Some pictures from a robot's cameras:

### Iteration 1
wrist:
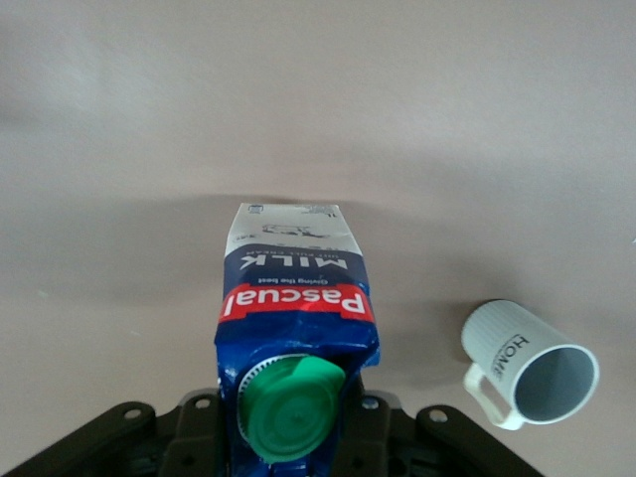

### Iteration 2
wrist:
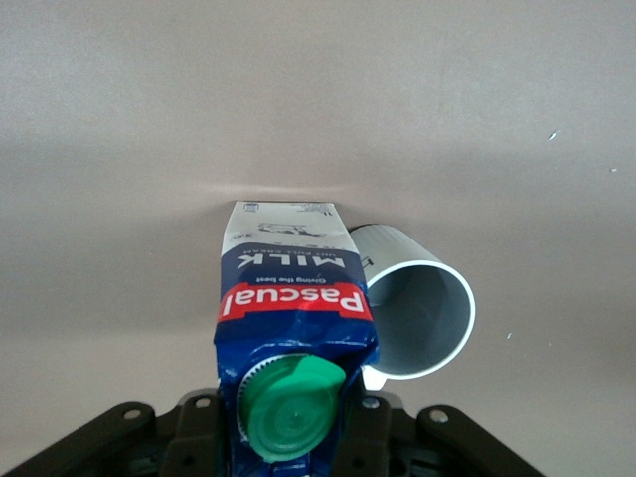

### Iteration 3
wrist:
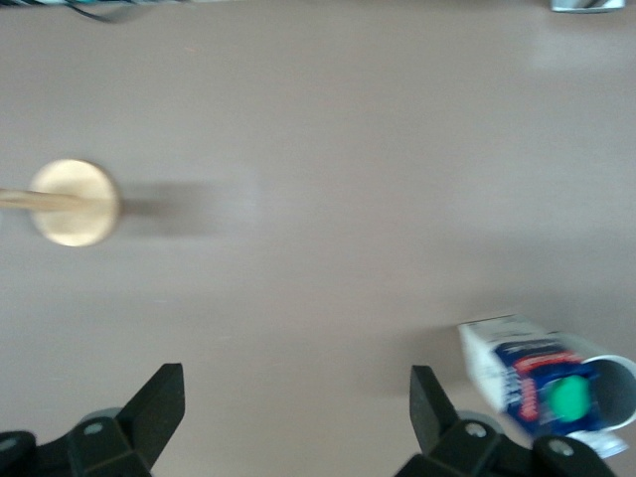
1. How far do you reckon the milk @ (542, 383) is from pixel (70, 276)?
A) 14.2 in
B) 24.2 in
B
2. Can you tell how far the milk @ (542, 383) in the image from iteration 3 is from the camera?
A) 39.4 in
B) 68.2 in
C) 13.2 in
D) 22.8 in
C
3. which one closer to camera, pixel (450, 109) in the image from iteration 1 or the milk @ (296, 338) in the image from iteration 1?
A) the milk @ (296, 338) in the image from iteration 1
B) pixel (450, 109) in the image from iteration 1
A
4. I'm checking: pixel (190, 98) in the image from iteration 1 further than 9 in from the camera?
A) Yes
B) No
A
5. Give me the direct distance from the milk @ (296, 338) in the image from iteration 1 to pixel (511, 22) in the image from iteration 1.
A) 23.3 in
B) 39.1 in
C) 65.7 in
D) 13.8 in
D
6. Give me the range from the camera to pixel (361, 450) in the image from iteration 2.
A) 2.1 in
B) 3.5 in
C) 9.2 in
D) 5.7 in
B
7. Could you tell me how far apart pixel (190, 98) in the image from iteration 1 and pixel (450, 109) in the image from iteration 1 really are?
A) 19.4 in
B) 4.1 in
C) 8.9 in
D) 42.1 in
C
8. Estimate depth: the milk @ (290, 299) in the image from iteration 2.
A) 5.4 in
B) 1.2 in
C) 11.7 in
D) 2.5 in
A
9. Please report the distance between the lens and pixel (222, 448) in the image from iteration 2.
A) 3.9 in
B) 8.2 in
A
